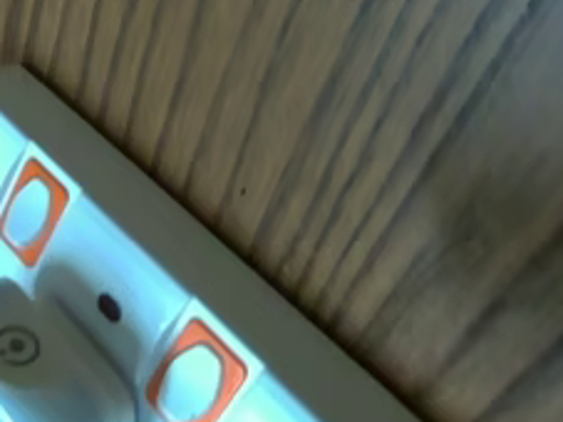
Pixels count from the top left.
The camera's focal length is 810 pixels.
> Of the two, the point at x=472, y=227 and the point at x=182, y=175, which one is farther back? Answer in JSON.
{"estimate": "point at x=182, y=175"}
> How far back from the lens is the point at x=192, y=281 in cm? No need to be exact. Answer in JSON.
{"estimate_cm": 16}
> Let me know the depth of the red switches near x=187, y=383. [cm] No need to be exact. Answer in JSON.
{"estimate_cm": 16}
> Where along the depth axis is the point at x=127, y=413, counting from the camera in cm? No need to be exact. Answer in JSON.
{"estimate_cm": 16}
